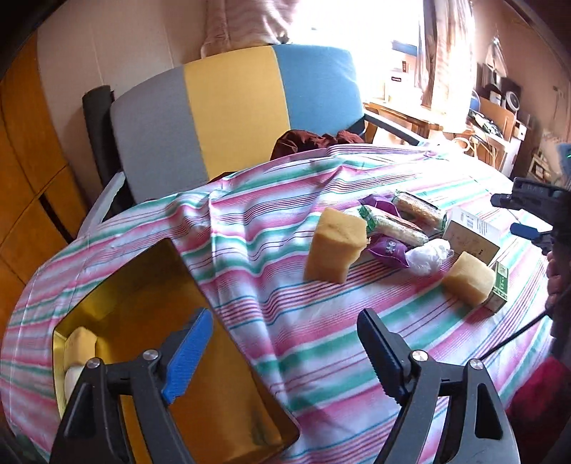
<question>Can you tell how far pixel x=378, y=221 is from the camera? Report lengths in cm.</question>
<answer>25.6</answer>
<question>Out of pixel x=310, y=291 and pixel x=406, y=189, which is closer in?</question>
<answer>pixel x=310, y=291</answer>
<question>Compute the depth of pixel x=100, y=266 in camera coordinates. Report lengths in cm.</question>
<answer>32.6</answer>
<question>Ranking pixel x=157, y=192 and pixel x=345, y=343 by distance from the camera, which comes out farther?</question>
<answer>pixel x=157, y=192</answer>
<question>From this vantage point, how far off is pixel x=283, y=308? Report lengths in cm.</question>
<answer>23.5</answer>
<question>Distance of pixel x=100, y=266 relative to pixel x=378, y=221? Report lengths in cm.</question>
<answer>49.6</answer>
